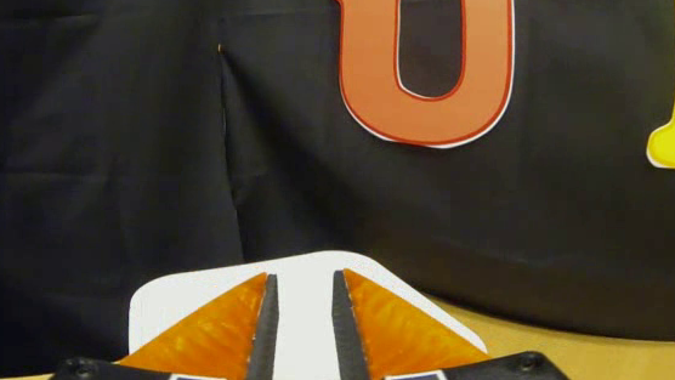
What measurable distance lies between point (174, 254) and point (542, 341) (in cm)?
74.8

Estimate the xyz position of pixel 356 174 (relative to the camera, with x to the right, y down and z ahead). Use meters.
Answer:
(0.028, -0.026, 0.585)

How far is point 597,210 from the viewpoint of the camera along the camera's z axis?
381 mm

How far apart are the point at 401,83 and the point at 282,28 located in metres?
0.255

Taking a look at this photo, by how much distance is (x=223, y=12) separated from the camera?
26.60 inches

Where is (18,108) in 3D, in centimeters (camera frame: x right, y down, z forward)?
(-61.2, -14.0, 54.6)

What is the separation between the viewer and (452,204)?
1.648ft

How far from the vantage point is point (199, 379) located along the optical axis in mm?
75

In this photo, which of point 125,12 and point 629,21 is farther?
point 125,12

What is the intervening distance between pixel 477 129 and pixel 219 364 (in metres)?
0.434

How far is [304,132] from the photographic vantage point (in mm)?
626

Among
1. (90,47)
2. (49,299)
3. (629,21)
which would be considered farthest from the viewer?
(49,299)

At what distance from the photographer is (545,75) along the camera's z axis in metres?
0.377

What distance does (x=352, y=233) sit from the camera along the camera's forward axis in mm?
641

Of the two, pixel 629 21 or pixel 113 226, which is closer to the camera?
pixel 629 21

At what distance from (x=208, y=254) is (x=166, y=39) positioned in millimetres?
540

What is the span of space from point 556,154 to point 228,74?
60.7 cm

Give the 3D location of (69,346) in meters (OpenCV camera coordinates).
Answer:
(-0.662, 0.513, 0.759)

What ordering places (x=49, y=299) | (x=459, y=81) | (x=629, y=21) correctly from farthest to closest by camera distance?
(x=49, y=299) → (x=459, y=81) → (x=629, y=21)

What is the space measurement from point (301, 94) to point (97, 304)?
0.729m

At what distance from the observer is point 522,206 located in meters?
0.441

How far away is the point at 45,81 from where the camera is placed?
0.557 metres
